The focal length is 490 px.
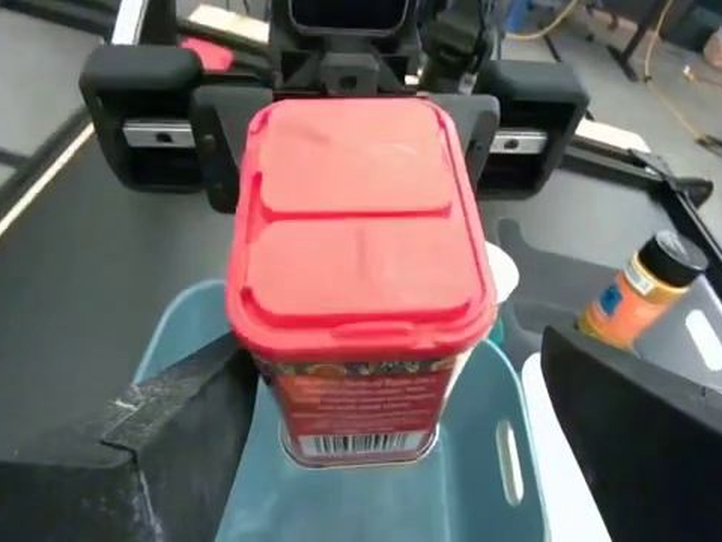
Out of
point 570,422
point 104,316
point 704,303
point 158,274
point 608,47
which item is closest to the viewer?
point 570,422

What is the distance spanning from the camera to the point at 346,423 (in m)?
0.103

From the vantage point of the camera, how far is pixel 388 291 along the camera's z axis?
79 mm

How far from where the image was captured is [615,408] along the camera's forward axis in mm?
80

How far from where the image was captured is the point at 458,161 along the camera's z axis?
3.74 inches

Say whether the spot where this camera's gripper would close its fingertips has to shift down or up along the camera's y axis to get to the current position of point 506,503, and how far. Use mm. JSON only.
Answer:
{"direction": "down", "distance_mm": 106}

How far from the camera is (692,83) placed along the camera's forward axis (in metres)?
4.145

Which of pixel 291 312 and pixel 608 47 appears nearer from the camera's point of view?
pixel 291 312

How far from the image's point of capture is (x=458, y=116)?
17.0 cm

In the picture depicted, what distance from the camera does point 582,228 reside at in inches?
22.88

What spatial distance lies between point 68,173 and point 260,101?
33.8 cm

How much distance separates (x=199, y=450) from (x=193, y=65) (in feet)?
0.465

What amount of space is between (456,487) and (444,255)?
26.8 centimetres

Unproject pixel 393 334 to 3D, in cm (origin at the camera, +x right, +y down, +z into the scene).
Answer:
(0.5, 1.0, 7.8)

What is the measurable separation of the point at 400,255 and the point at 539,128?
14.1 centimetres

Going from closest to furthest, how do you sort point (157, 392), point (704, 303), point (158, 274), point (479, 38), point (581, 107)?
1. point (157, 392)
2. point (581, 107)
3. point (158, 274)
4. point (704, 303)
5. point (479, 38)

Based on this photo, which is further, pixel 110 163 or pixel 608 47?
pixel 608 47

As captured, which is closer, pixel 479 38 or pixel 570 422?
pixel 570 422

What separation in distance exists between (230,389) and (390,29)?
0.501 ft

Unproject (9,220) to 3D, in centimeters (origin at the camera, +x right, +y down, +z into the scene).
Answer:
(-26.4, -3.8, 36.8)

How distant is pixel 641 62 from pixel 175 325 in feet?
15.755

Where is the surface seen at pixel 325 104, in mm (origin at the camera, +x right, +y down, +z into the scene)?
(-7, -34, 101)

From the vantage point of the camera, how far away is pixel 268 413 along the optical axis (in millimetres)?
316

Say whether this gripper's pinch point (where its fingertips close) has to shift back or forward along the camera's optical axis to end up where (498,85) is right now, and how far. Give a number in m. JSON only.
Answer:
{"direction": "forward", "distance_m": 0.069}

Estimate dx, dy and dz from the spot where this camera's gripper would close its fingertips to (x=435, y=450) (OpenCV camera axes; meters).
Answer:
(0.038, 0.102, 0.217)

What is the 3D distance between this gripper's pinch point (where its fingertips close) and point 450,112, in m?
0.097

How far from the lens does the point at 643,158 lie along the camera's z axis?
2.361 feet
